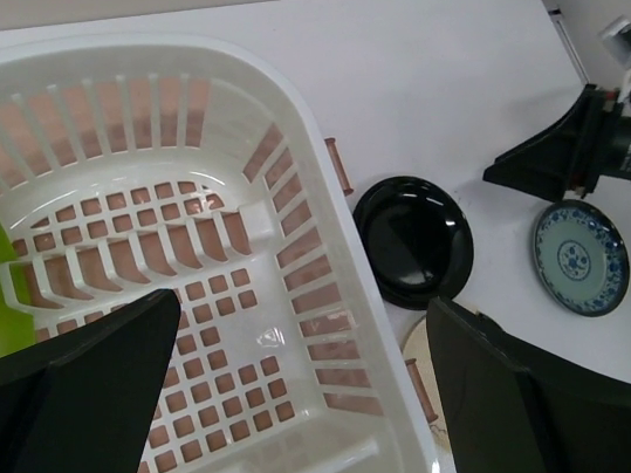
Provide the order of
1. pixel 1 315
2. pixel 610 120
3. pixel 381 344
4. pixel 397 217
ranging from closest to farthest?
pixel 381 344, pixel 1 315, pixel 610 120, pixel 397 217

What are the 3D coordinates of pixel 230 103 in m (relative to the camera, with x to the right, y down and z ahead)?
(-0.067, -0.103, 0.362)

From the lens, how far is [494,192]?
574mm

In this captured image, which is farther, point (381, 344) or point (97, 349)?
point (381, 344)

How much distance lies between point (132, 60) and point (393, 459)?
1.078 ft

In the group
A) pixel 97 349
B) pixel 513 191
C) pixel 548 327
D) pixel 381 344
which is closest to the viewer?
pixel 97 349

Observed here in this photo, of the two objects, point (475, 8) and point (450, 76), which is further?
point (475, 8)

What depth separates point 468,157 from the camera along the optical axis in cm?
57.6

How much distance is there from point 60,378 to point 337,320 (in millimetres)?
273

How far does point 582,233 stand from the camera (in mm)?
596

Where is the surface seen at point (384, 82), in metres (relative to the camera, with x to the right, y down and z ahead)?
(0.085, -0.188, 0.568)

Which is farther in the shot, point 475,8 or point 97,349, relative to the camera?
point 475,8

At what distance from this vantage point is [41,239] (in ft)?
1.31

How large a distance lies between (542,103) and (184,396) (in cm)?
59.4

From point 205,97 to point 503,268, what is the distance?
0.39 meters

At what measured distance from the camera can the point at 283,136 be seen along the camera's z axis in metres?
0.35

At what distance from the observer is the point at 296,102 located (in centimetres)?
32.8

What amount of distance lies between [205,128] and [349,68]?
0.23 m

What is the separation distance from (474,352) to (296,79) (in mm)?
479

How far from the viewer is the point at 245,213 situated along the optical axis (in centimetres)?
41.1

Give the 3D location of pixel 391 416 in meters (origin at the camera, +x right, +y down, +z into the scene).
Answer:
(0.052, 0.124, 0.312)

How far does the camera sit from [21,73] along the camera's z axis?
28.6 cm

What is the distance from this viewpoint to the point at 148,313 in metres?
0.13
